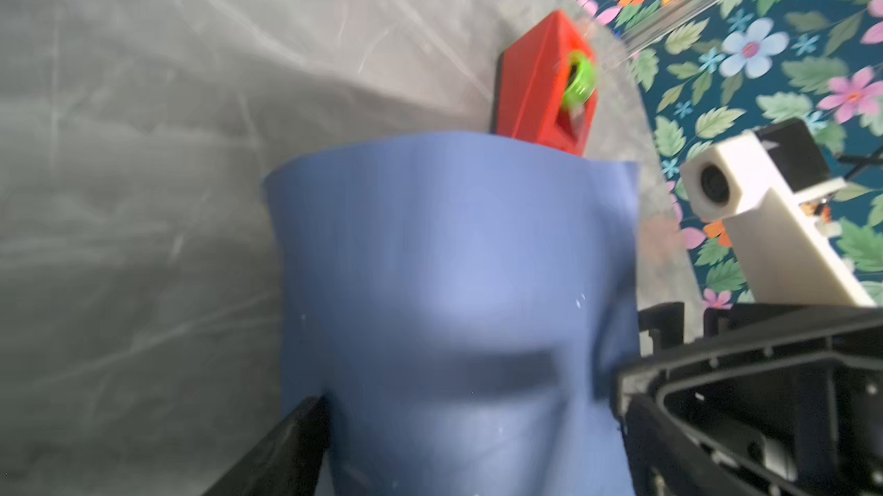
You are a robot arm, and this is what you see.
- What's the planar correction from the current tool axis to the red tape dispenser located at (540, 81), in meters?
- 0.050m right, 0.055m up
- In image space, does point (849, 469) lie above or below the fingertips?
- below
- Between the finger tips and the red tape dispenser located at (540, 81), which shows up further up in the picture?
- the red tape dispenser located at (540, 81)
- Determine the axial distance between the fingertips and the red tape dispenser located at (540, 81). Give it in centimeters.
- around 22.4cm
